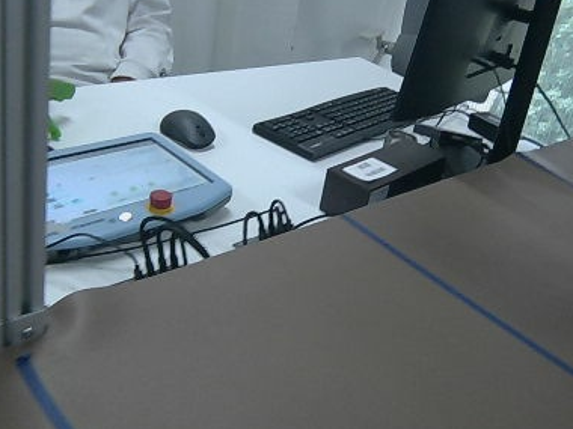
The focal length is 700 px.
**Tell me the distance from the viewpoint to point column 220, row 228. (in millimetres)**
935mm

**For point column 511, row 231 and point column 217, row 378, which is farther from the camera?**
point column 511, row 231

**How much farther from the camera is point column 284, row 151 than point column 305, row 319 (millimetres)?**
511mm

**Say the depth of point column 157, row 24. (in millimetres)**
1695mm

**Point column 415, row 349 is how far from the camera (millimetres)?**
656mm

